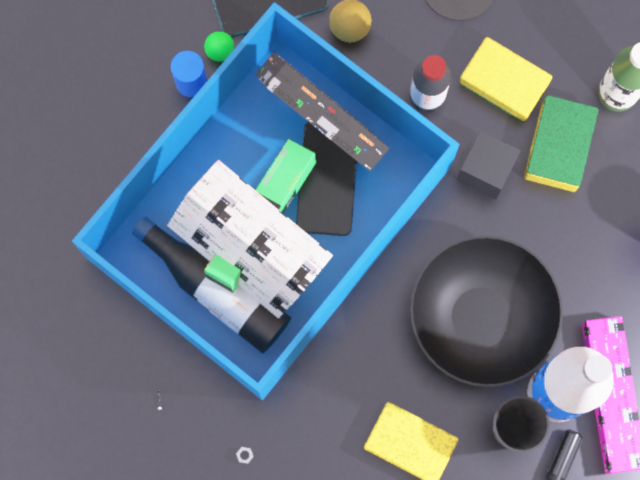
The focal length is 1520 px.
### Quick check: how far is the sponge near x=561, y=143 from the ball near x=219, y=46 in meters?
roughly 0.47 meters

### distance from camera to the surface at x=602, y=42 in meters?
2.06 meters, roughly.

### what's the real distance the bottle near x=572, y=383 to the box near x=249, y=238
I need it in meters.
Close to 0.43 meters.

### the camera and the box near x=249, y=238 more than 1 meter apart? Answer yes or no.
Yes.

